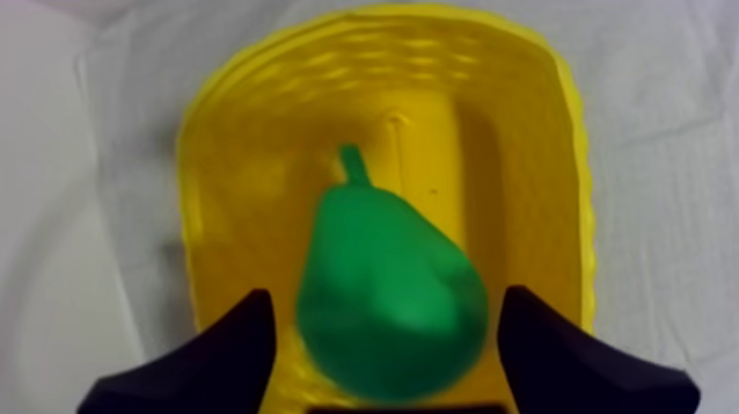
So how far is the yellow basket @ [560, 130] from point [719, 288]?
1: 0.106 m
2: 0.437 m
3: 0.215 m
3
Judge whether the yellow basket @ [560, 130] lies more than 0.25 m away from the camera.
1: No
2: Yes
1
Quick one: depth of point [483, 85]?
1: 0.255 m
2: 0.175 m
1
